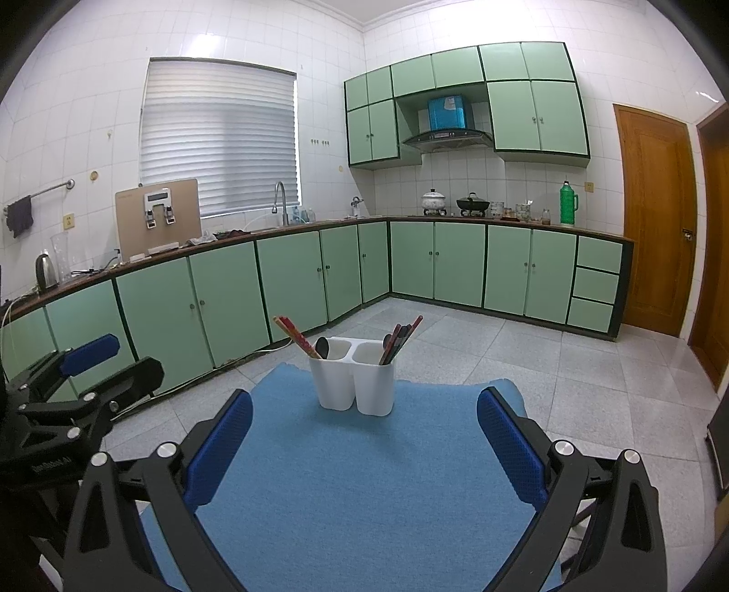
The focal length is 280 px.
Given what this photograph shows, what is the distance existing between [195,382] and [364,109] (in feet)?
9.37

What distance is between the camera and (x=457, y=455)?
377 mm

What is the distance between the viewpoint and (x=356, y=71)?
7.955ft

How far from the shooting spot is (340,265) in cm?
211.4

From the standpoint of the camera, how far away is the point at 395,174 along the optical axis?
9.447 feet

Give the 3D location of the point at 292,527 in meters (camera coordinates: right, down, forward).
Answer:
(-0.092, 0.278, 0.270)

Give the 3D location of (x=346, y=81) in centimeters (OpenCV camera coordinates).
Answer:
(-20.3, -253.7, 232.9)

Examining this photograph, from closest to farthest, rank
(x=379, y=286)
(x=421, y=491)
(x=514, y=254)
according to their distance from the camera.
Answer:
(x=421, y=491), (x=514, y=254), (x=379, y=286)

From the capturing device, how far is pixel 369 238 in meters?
2.36

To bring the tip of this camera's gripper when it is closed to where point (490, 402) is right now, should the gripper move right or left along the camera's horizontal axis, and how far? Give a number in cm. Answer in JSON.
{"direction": "right", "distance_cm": 5.0}

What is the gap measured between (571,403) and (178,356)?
6.787 feet

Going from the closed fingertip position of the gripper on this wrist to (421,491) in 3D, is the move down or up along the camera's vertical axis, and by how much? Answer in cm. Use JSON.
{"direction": "down", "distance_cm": 21.3}

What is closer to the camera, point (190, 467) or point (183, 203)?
point (190, 467)

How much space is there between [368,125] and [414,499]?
297.5 centimetres

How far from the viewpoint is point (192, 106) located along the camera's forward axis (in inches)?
53.40

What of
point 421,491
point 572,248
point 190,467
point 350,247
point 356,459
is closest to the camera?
point 190,467

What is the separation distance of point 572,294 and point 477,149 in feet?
5.28

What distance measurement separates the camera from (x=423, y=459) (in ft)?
1.24

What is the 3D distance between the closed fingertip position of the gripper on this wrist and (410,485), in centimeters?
29.9

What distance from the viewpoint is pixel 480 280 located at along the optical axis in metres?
2.13

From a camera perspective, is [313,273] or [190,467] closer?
[190,467]

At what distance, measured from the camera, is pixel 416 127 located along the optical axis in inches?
96.17

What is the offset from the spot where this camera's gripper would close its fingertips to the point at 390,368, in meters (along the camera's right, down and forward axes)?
(0.041, 0.056, 0.307)

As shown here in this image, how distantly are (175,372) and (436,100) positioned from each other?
9.700 ft

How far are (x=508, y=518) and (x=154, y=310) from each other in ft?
5.13

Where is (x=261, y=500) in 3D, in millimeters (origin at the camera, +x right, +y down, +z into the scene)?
(-145, 268, 308)

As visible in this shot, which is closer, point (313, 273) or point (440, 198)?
point (313, 273)
